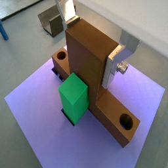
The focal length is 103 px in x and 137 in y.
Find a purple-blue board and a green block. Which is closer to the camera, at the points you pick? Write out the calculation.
Purple-blue board: at (39, 111), depth ≈ 18.7 cm
Green block: at (73, 95), depth ≈ 13.8 cm
Compare the depths: 13.8 < 18.7
Answer: green block
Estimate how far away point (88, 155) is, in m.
0.154
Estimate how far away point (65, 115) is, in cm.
18.7
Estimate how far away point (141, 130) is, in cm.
17.1
